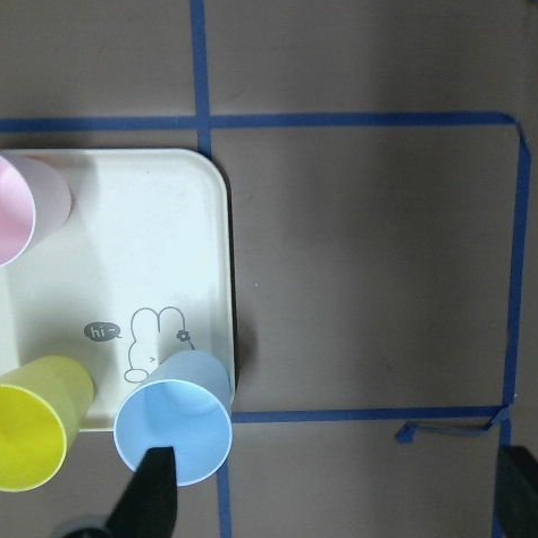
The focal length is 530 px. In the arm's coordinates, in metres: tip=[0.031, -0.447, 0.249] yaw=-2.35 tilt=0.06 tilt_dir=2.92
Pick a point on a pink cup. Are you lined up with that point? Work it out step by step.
Pink cup: pixel (0, 202)
Spot straight below the gripper: (307, 287)
Error right in the picture: about -0.221 m
Error up in the picture: about 0.073 m
Picture right, in the arm's axes = (cos(yaw), sin(yaw)) = (cos(-2.35), sin(-2.35)) = (-0.703, -0.711)
Picture up, in the arm's axes = (-sin(yaw), cos(yaw)) = (0.711, -0.703)
Move = error right * picture right + error up * picture up = -0.221 * (-0.703, -0.711) + 0.073 * (0.711, -0.703) = (0.207, 0.106) m
New position = tip + move = (0.031, -0.447) + (0.207, 0.106) = (0.238, -0.341) m
Length of the move = sqrt(0.207^2 + 0.106^2) = 0.233 m
Lined up (within 0.02 m)? 0.233 >= 0.02, so no
